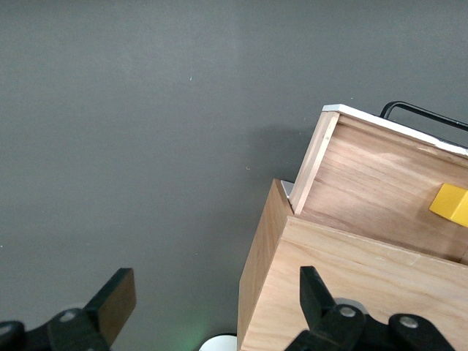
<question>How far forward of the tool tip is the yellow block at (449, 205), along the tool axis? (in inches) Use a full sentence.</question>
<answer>The remaining forward travel before the fingers are even with the yellow block at (449, 205) is 10.1 in.</answer>
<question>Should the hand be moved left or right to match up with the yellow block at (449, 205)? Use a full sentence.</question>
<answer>The side of the gripper that the yellow block at (449, 205) is on is the right.</answer>
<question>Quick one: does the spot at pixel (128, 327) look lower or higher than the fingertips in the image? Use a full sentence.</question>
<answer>The spot at pixel (128, 327) is lower in the image.</answer>
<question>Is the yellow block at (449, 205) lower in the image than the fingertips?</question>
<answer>No.</answer>
